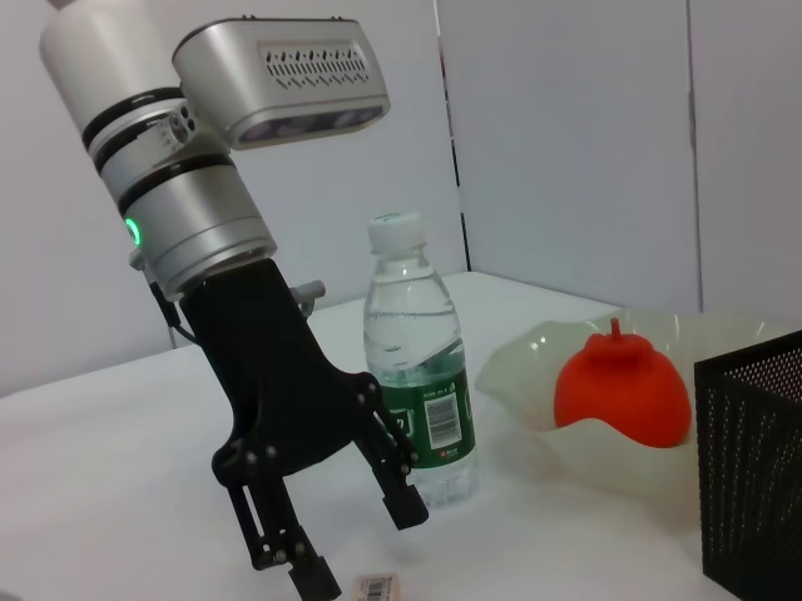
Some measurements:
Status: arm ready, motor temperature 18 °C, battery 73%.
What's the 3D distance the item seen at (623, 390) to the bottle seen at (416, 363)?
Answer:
139mm
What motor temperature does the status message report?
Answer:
18 °C
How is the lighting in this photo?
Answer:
The scene is brightly lit, with the white surfaces looking pale and washed out.
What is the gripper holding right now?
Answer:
nothing
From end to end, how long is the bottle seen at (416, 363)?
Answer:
179mm
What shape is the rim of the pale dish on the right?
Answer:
wavy and curved
